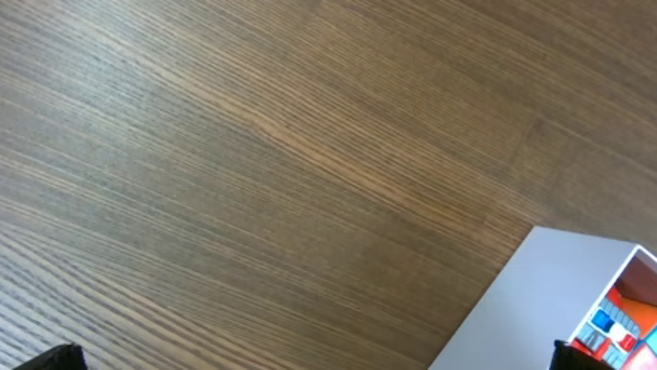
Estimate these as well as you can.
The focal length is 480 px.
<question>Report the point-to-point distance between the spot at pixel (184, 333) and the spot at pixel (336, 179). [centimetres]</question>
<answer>~13.6cm.</answer>
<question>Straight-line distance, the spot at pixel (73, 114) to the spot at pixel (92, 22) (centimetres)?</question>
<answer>~5.6cm.</answer>
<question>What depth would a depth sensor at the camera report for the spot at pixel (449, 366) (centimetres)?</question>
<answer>~30.1cm.</answer>
